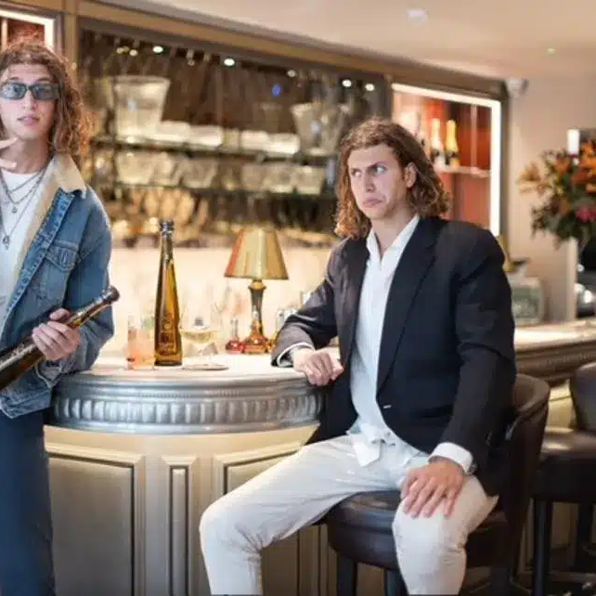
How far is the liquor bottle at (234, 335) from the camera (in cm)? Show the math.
Endpoints: (237, 318), (232, 353)
Real span ≈ 10.5 cm
Span in pixels = √((237 - 232)² + (353 - 318)²) = 35 px
Focal length ≈ 1230 px
Depth = focal length · real span / span in pixels = 1230 · 10.5 / 35 = 369.0 cm
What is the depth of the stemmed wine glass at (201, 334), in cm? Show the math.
Endpoints: (203, 306), (203, 370)
Real span ≈ 16.4 cm
Span in pixels = 370 - 306 = 64 px
Depth = focal length · real span / span in pixels = 1230 · 16.4 / 64 = 315.2 cm
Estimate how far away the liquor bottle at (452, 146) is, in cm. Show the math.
Endpoints: (450, 119), (452, 167)
Real span ≈ 29.5 cm
Span in pixels = √((452 - 450)² + (167 - 119)²) = 48 px
Depth = focal length · real span / span in pixels = 1230 · 29.5 / 48 = 755.9 cm
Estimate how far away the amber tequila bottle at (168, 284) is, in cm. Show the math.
Endpoints: (169, 220), (168, 366)
Real span ≈ 35.9 cm
Span in pixels = √((169 - 168)² + (366 - 220)²) = 146 px
Depth = focal length · real span / span in pixels = 1230 · 35.9 / 146 = 302.4 cm
